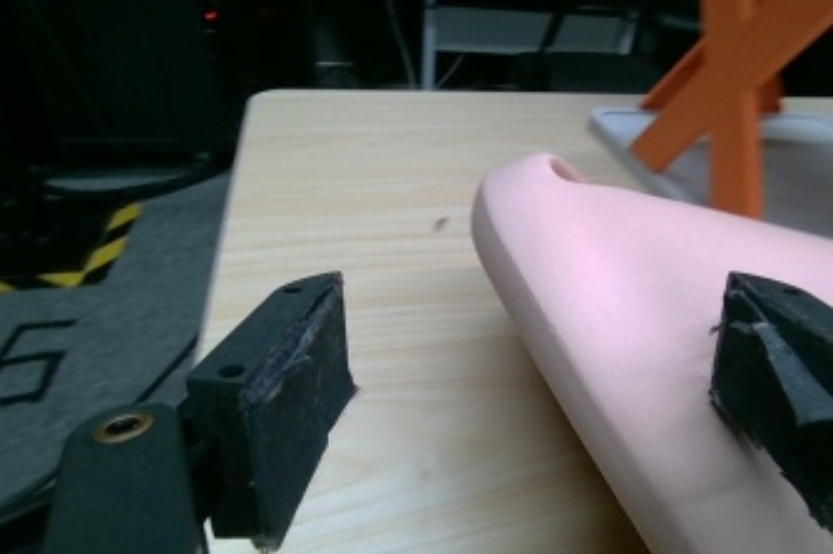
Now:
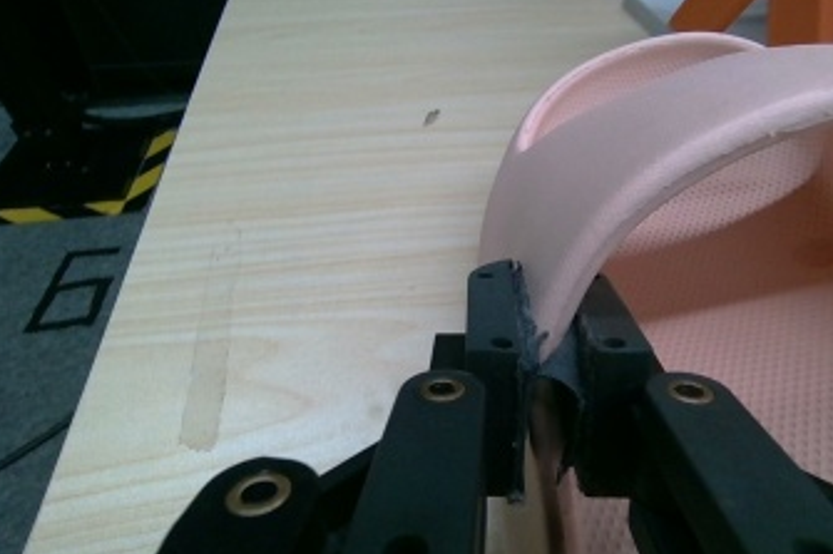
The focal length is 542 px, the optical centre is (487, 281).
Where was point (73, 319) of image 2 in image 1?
[19, 395]
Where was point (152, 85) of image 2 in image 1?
[119, 159]
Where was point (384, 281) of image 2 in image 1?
[418, 367]
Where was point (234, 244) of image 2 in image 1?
hidden
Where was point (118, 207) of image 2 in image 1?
[76, 279]
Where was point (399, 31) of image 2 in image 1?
[403, 145]
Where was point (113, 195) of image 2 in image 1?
[71, 266]
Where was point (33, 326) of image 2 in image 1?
out of view
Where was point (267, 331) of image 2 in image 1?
hidden
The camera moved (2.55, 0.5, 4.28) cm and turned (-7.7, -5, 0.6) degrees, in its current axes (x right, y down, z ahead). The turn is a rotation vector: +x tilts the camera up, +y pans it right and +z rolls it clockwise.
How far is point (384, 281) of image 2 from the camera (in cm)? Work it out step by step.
Same point in image 1: (418, 367)
Lens distortion: small
Without the rotation = (418, 367) rotated by (7.7, 5, -0.6) degrees = (467, 294)
Shift in x = 467 - 384 = 83 px
Pixels from centre = 467 - 487 = -20 px
Depth = (focal length * move right - pixels from centre * move ahead) / shift = (542 * 2.55 - (-20) * 4.28) / 83 = (1382.1 - (-85.6)) / 83 = 1467.7 / 83 = 17.7 cm
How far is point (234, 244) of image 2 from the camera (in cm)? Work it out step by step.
Same point in image 1: hidden, so can't triangulate
Depth ≈ 18.6 cm
